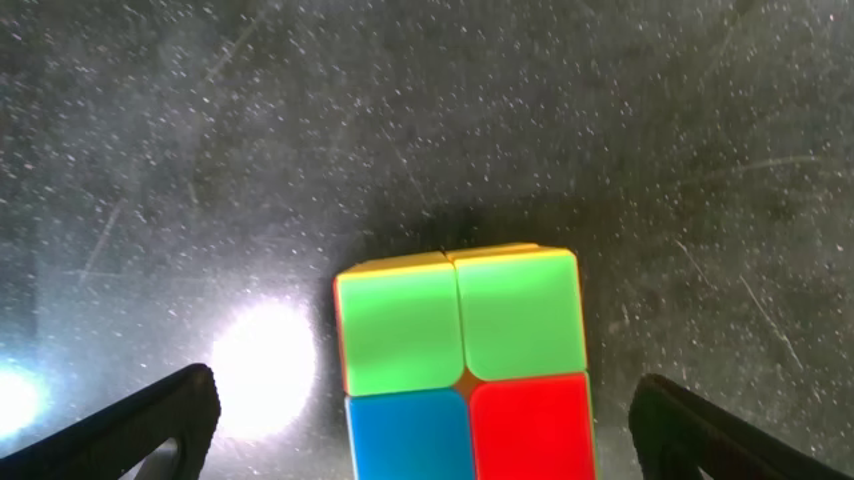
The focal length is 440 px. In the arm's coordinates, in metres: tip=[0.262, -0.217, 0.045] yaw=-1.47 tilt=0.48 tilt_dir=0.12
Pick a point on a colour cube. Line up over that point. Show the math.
Colour cube: at (461, 359)
Spot straight below the gripper: (426, 378)
Offset right in the image ≈ 0.007 m
Offset up in the image ≈ 0.007 m
Image right, in the arm's axes = (cos(yaw), sin(yaw)) = (cos(-1.47), sin(-1.47)) = (0.101, -0.995)
Image up, in the arm's axes = (-sin(yaw), cos(yaw)) = (0.995, 0.101)
Move = offset right * image right + offset up * image up = 0.007 * (0.101, -0.995) + 0.007 * (0.995, 0.101) = (0.008, -0.006) m
Target = tip + move = (0.262, -0.217) + (0.008, -0.006) = (0.270, -0.223) m
Length of the move = sqrt(0.008^2 + (-0.006)^2) = 0.010 m
Lined up before the move (within 0.02 m)? 0.010 < 0.02, so yes
